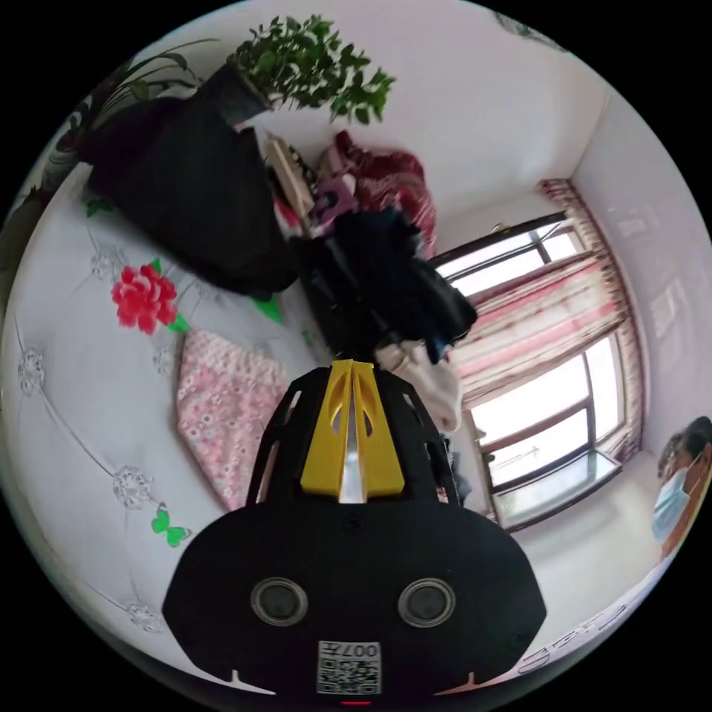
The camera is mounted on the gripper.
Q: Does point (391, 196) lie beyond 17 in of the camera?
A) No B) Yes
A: B)
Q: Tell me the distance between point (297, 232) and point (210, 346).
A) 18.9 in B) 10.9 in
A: A)
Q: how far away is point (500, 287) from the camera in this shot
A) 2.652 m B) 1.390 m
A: B)
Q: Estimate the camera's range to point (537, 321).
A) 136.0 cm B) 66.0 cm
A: A)
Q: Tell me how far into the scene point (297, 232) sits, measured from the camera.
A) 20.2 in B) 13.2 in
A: A)
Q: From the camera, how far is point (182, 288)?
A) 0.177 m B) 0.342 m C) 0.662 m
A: A)
